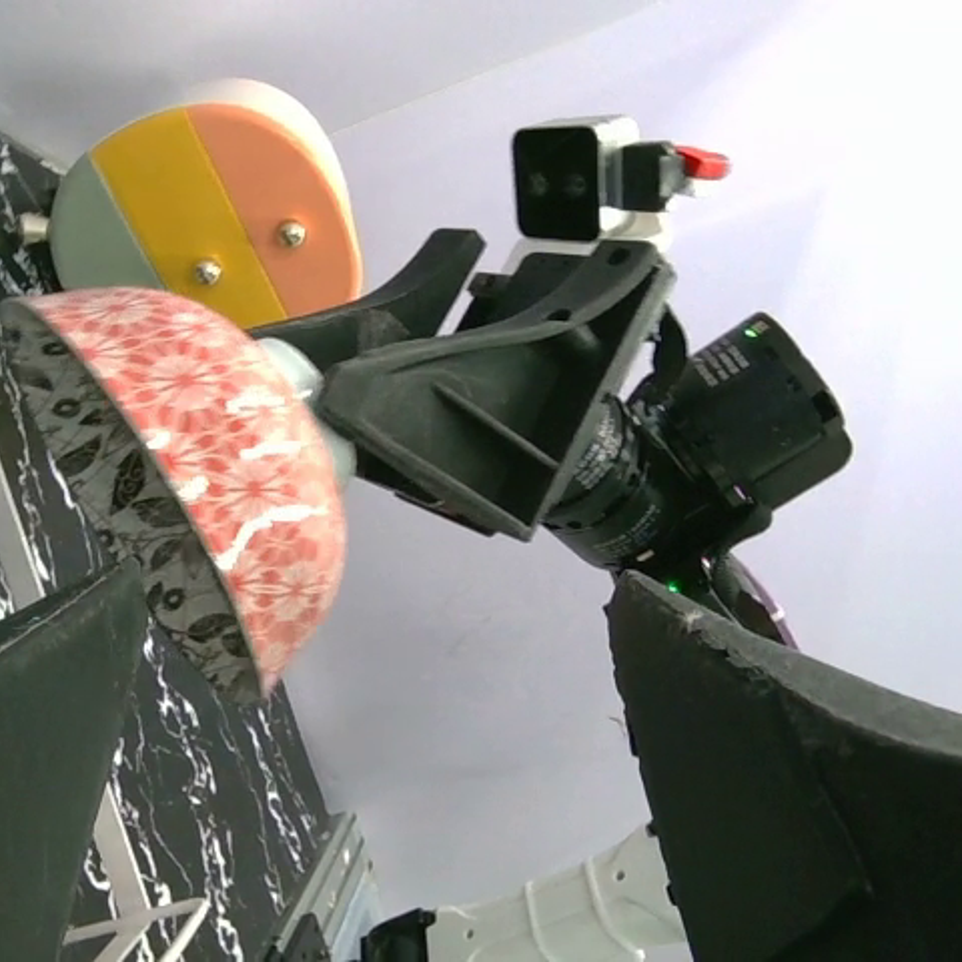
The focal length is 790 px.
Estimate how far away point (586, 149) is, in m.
0.274
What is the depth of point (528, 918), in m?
0.542
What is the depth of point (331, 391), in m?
0.192
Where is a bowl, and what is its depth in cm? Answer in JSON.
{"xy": [207, 471], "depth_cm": 15.1}
